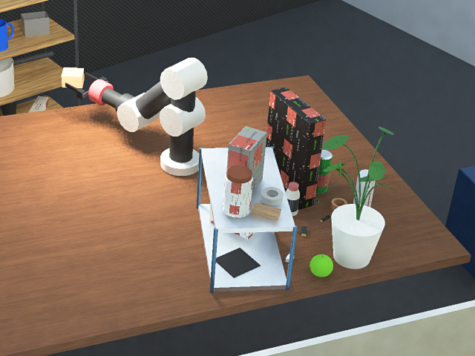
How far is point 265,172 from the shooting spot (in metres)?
2.657

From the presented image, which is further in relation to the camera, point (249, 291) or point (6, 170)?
point (6, 170)

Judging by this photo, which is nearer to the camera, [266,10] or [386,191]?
[386,191]

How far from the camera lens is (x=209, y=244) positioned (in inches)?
106.05

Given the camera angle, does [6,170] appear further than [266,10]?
No

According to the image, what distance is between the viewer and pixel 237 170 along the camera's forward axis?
2.433m

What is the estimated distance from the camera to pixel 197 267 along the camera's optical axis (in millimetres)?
2629

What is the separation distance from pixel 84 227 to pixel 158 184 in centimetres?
30.5

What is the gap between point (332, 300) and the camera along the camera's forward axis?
12.974 ft

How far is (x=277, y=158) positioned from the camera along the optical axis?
9.561 feet

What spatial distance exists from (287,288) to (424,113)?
292.3 cm

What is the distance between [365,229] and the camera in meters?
2.601

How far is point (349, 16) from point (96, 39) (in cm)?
179.9

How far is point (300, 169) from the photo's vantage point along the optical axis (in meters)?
2.810

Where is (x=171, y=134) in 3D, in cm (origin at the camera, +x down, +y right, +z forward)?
(-13.2, -20.0, 291.7)

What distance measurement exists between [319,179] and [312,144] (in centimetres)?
19.6

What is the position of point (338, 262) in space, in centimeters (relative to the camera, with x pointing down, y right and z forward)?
(23.6, 28.1, 268.0)
